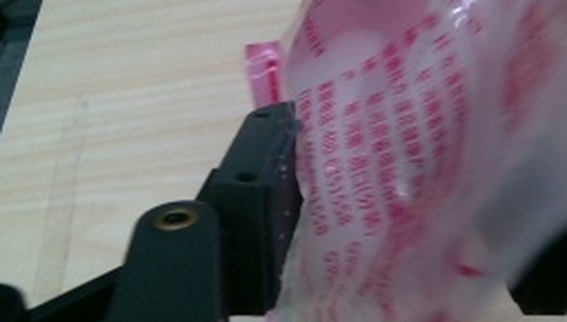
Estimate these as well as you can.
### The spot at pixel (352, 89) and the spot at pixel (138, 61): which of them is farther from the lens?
the spot at pixel (138, 61)

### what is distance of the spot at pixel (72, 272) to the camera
about 170 mm

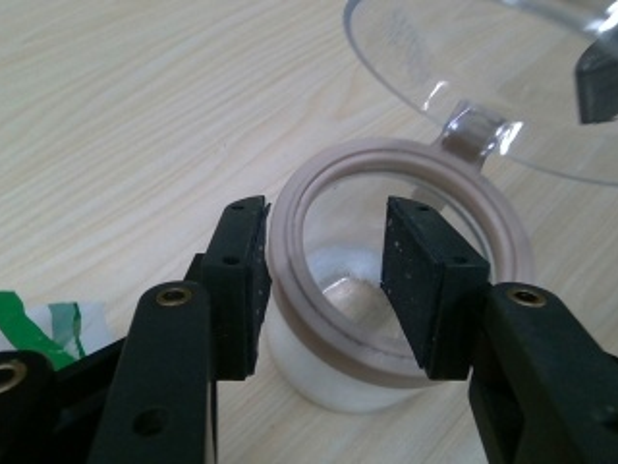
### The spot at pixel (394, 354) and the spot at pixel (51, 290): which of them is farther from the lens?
the spot at pixel (51, 290)

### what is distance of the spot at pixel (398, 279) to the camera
about 101 mm

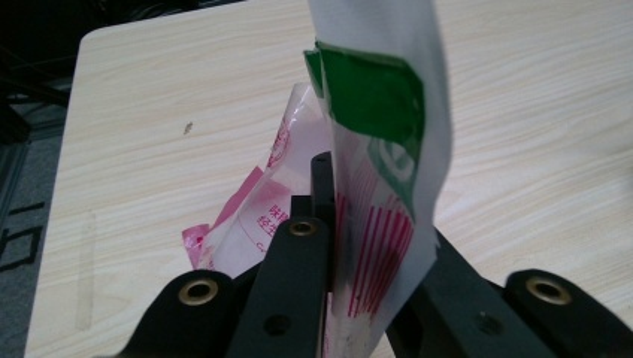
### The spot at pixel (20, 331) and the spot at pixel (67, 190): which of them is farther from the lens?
the spot at pixel (20, 331)

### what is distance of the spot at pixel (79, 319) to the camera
about 199 mm

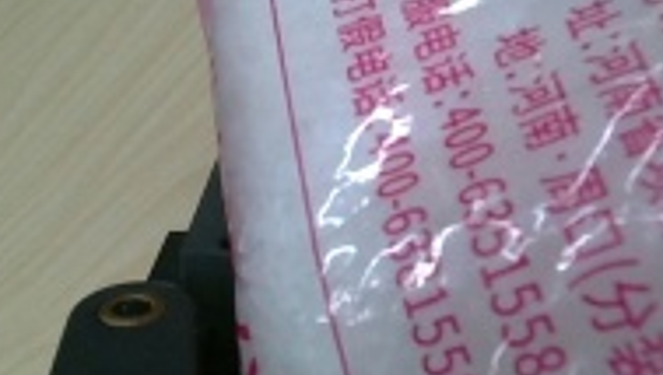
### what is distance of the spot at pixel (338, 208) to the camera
about 79 mm

